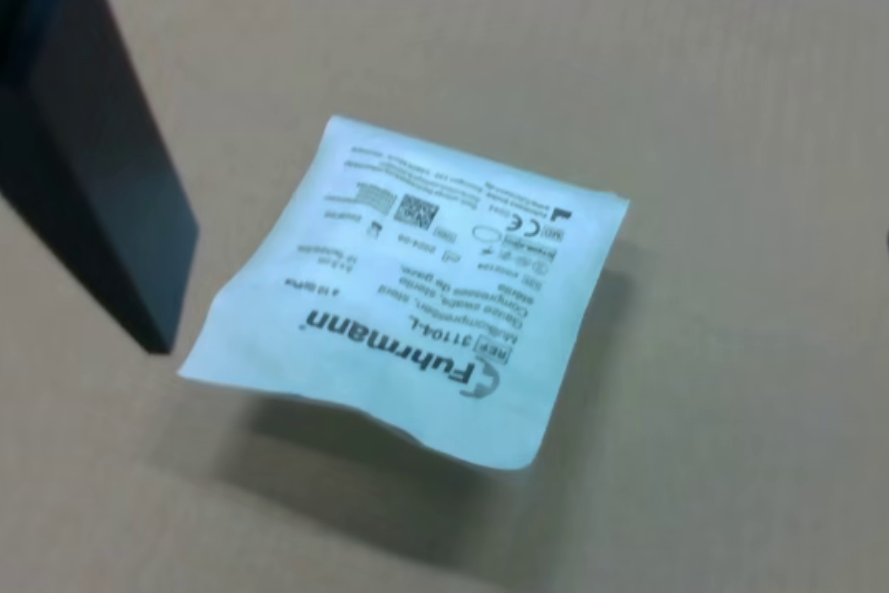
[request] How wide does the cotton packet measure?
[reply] 7.0 cm
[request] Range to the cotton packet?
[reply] 21.4 cm
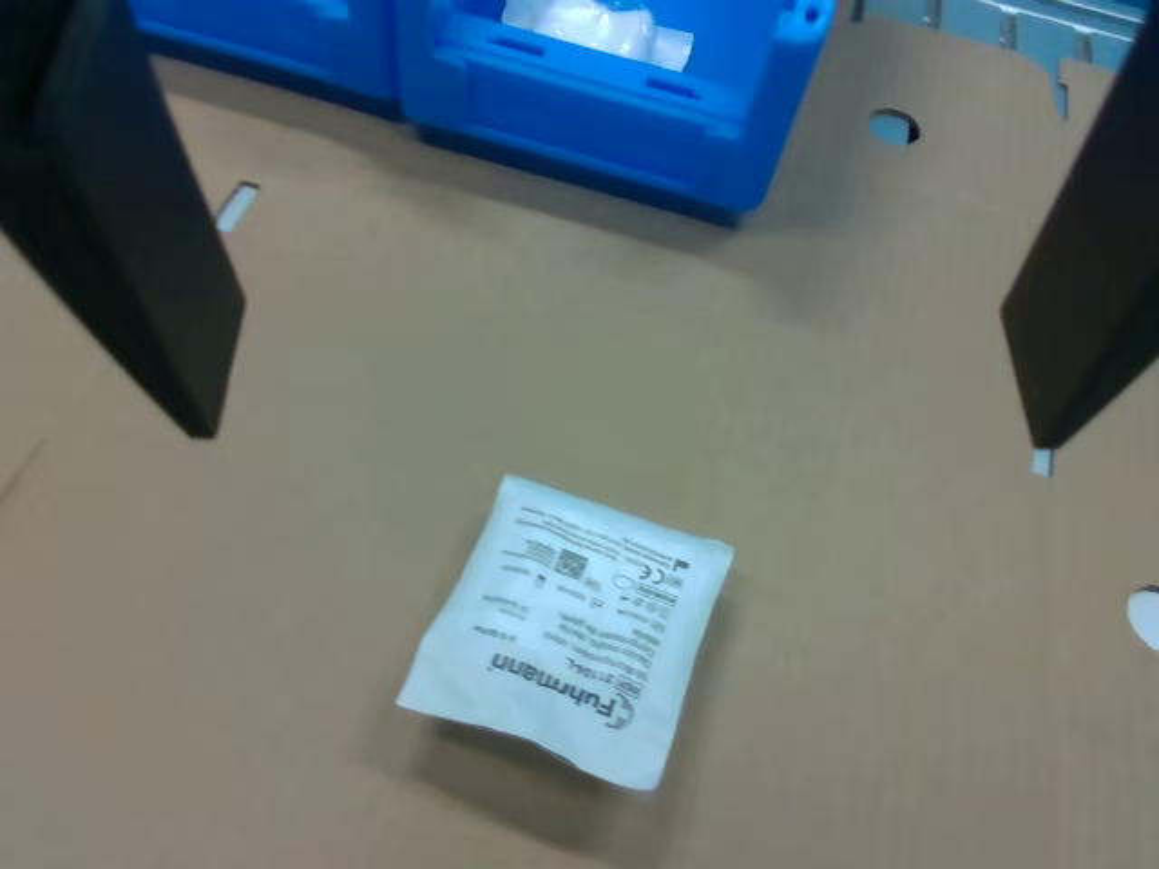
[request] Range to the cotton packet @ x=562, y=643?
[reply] 30.6 cm
